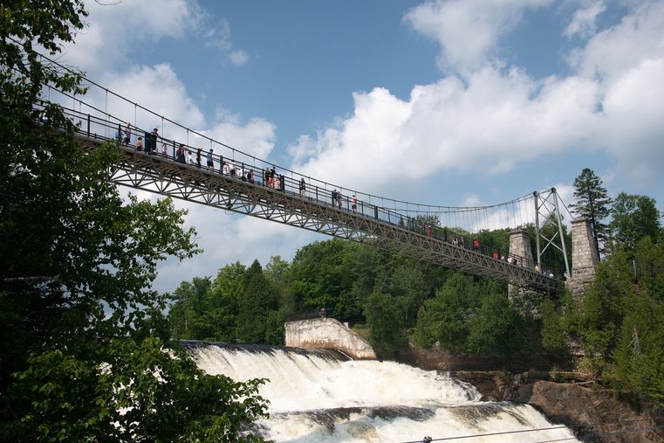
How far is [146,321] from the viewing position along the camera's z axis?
34.2 feet

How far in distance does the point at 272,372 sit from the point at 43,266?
60.5 ft

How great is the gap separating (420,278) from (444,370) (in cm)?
991

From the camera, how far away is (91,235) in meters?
10.1

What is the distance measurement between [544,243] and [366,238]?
100.0ft

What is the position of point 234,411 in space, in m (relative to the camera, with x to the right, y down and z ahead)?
(-1.61, 3.11, 9.53)

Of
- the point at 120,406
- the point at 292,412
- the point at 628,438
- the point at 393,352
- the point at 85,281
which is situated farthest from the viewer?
the point at 393,352

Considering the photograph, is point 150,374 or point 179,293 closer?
point 150,374

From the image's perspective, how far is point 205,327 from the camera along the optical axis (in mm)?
57646

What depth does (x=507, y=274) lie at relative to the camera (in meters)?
38.4

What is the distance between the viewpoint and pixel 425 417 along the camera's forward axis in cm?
2165

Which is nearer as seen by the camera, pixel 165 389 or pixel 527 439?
pixel 165 389

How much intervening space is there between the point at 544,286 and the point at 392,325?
11.5 meters

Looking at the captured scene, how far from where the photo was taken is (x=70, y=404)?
8.04 meters

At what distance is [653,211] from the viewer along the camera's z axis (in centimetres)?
5101

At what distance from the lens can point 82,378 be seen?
27.4 feet

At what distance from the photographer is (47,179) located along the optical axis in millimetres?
9419

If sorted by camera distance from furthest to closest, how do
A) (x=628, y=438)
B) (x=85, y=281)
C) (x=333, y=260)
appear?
(x=333, y=260) → (x=628, y=438) → (x=85, y=281)

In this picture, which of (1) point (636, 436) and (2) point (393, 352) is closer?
(1) point (636, 436)

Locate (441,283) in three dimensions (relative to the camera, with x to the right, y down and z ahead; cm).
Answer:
(892, 506, 4734)

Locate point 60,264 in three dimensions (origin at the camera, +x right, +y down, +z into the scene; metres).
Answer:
(-4.46, 0.70, 9.56)

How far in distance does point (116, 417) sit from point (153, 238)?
11.3 ft

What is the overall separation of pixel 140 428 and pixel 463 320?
30.8 m
